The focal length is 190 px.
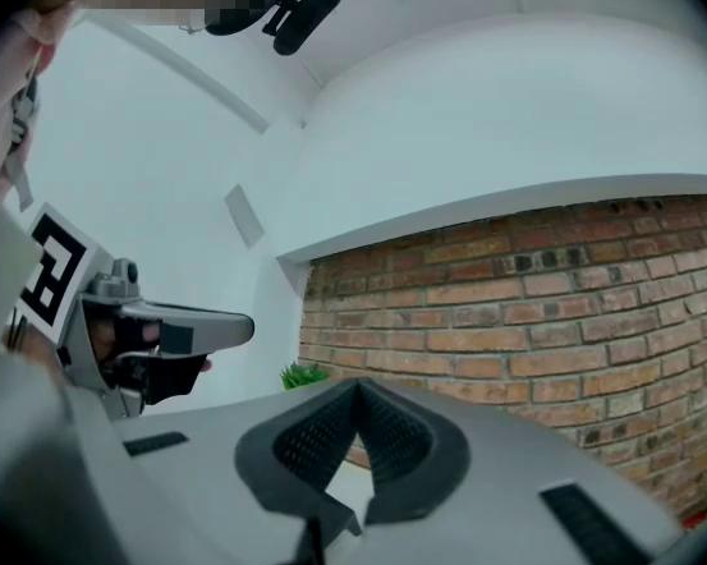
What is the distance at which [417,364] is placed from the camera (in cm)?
45.1

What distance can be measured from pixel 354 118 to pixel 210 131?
0.65m

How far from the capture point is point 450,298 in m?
0.45

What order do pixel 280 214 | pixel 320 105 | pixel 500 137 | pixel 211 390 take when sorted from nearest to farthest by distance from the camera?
pixel 500 137 → pixel 211 390 → pixel 280 214 → pixel 320 105

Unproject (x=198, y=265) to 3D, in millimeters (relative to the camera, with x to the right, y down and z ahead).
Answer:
(-552, -61, 581)

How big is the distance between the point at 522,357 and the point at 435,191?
16.36 inches

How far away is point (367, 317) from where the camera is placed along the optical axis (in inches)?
22.59

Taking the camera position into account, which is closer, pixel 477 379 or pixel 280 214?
pixel 477 379

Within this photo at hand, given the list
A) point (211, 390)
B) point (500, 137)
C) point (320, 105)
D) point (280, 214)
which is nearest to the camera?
point (500, 137)

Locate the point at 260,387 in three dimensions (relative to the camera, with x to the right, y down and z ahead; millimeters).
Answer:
(-309, 349, 557)

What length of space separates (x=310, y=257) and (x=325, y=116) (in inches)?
33.32

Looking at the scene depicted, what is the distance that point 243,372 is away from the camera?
0.53m

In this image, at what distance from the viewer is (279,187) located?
0.74 m

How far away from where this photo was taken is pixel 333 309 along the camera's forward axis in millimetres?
661

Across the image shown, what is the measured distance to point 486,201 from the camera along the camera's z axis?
0.34 meters

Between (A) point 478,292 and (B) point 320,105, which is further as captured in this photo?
(B) point 320,105

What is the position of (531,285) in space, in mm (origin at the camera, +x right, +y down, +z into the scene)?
(406, 8, 347)

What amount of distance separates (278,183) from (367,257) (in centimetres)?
51.2

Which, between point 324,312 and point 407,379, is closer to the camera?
point 407,379

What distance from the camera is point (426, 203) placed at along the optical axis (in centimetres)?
39.6

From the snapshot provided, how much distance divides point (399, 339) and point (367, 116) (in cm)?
83.2

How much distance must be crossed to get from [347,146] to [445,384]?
827mm

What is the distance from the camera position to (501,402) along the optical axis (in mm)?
315
